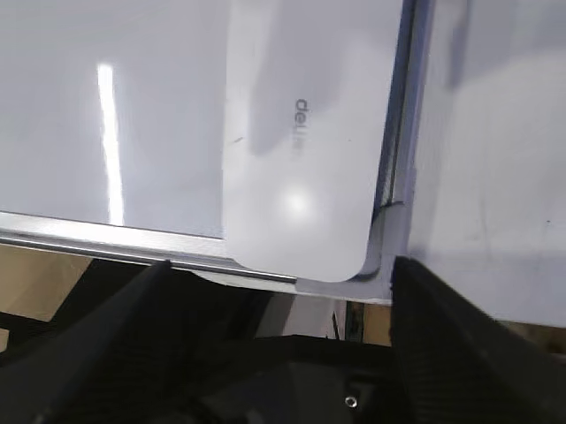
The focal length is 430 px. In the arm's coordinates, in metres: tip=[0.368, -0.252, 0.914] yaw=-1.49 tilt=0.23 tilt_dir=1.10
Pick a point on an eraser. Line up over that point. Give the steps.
Eraser: at (304, 150)
Spot straight below the gripper: (305, 217)
Error right in the picture ≈ -0.001 m
Error up in the picture ≈ 0.027 m
Picture right, in the arm's axes = (cos(yaw), sin(yaw)) = (cos(-1.49), sin(-1.49)) = (0.081, -0.997)
Picture up, in the arm's axes = (-sin(yaw), cos(yaw)) = (0.997, 0.081)
Move = error right * picture right + error up * picture up = -0.001 * (0.081, -0.997) + 0.027 * (0.997, 0.081) = (0.027, 0.003) m
New position = tip + move = (0.368, -0.252) + (0.027, 0.003) = (0.395, -0.249) m
Distance to move = sqrt(0.027^2 + 0.003^2) = 0.027 m
Lined up to begin with (within 0.02 m)? 0.027 >= 0.02, so no
